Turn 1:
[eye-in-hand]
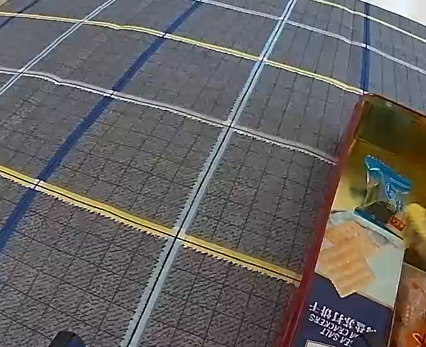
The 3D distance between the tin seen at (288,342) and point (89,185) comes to 16.4 cm.
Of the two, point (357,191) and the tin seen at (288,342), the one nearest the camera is the tin seen at (288,342).
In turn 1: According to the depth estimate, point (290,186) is 27.2 cm from the camera.
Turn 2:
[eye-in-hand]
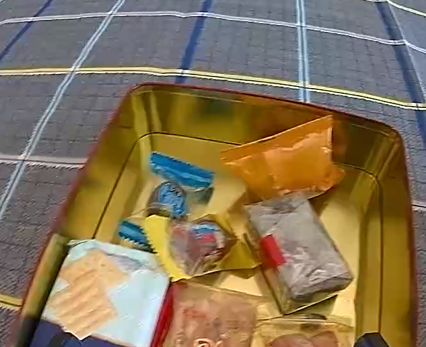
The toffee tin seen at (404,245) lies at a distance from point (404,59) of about 25.6 cm.
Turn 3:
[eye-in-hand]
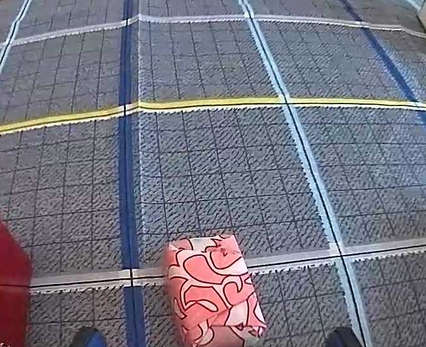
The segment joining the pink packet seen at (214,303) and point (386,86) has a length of 21.9 cm.
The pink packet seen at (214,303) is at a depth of 14.5 cm.
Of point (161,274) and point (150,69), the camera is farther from point (150,69).
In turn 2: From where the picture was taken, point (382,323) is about 19.2 cm away.
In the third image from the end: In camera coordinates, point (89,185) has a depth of 25.6 cm.
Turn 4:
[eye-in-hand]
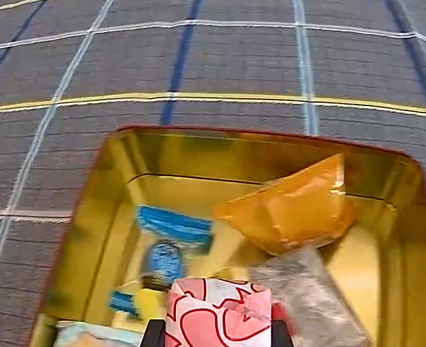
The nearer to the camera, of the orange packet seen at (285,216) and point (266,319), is point (266,319).
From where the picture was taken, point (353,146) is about 19.7 cm away.
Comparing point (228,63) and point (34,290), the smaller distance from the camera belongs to point (34,290).
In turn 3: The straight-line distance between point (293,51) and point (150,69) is 10.9 cm.
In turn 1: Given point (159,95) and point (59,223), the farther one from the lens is point (159,95).
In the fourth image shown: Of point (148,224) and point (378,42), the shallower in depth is point (148,224).
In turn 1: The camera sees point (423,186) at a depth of 28.5 cm.
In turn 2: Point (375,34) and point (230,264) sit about 32.0 cm from each other.
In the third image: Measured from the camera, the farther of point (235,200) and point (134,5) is point (134,5).
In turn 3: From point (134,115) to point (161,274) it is 10.3 cm.
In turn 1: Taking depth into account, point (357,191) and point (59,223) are 19.3 cm apart.
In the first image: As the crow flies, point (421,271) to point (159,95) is 24.1 cm.
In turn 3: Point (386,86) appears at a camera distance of 27.6 cm.
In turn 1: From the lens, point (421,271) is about 21.5 cm away.
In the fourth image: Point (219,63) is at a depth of 32.4 cm.
